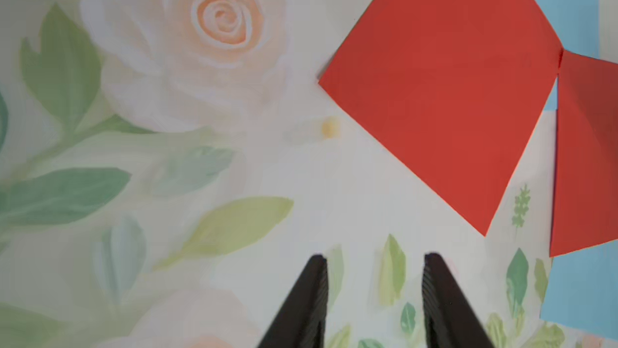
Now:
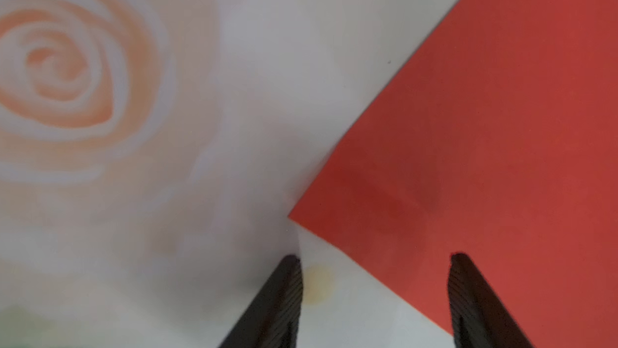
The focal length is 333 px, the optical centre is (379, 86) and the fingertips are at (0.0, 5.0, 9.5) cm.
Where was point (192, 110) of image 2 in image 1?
[276, 38]
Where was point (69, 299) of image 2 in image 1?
[228, 124]
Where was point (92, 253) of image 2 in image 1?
[237, 101]
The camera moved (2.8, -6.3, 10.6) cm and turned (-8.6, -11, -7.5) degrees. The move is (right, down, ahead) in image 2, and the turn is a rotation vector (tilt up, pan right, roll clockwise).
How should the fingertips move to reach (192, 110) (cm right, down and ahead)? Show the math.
Same point in image 1: (276, 38)
Lens distortion: small
Without the rotation = (276, 38) rotated by (8.6, 11, 7.5) degrees = (351, -21)
Shift in x = 351 - 192 = 159 px
Pixels from centre = 351 - 379 = -28 px
Depth = (focal length * move right - pixels from centre * move ahead) / shift = (333 * 2.8 - (-28) * 10.6) / 159 = (932.4 - (-296.8)) / 159 = 1229.2 / 159 = 7.7 cm
Right of the camera = (x - centre x) * depth / focal length = (192 - 379) * 7.7 / 333 = -4.3 cm
Down from the camera = (y - centre y) * depth / focal length = (110 - 86) * 7.7 / 333 = 0.6 cm
Offset = (right, down, depth) - fingertips = (-4.3, 0.6, 7.7) - (0.0, 5.0, 9.5) = (-4.3, -4.4, -1.8) cm
Between the fingers? no
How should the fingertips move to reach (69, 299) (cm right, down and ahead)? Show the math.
Same point in image 1: (228, 124)
Lens distortion: small
Without the rotation = (228, 124) rotated by (8.6, 11, 7.5) degrees = (300, 58)
Shift in y = 58 - 299 = -241 px
Pixels from centre = 58 - 86 = -28 px
Depth = (focal length * move down - pixels from centre * move ahead) / shift = (333 * (-6.3) - (-28) * 10.6) / (-241) = (-2097.9 - (-296.8)) / (-241) = -1801.1 / (-241) = 7.5 cm
Right of the camera: about -7.0 cm
Down from the camera: about 4.5 cm
Offset = (right, down, depth) - fingertips = (-7.0, 4.5, 7.5) - (0.0, 5.0, 9.5) = (-7.0, -0.5, -2.0) cm
Between the fingers? no
